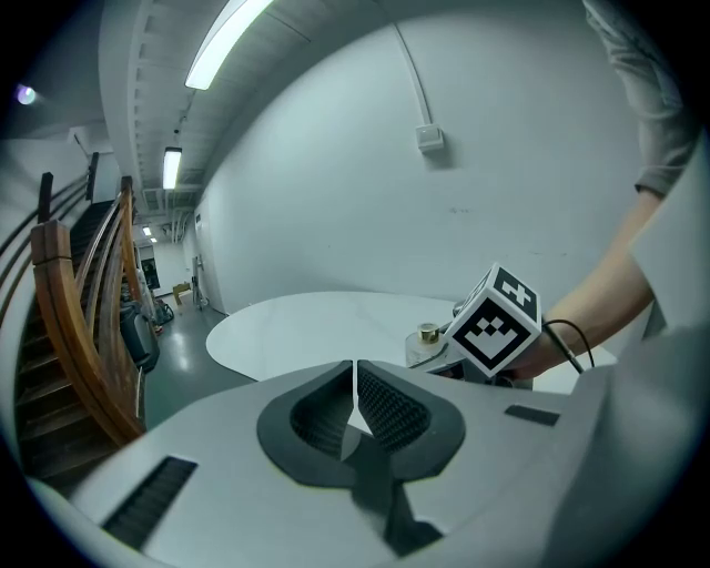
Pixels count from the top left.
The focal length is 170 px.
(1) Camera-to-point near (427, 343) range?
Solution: 223 mm
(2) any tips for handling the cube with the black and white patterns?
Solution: Hold it without covering or smudging the printed faces so the markers stay readable.
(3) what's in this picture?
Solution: A fisheye view past dark gripper fingers shows a white table by a plain wall, a person's arm near a marker cube, and a wooden staircase on the left.
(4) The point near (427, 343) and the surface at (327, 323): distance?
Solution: 349 mm
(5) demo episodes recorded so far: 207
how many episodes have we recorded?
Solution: 207 episodes
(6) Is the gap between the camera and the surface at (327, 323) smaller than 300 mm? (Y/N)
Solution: N
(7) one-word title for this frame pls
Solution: Workspace
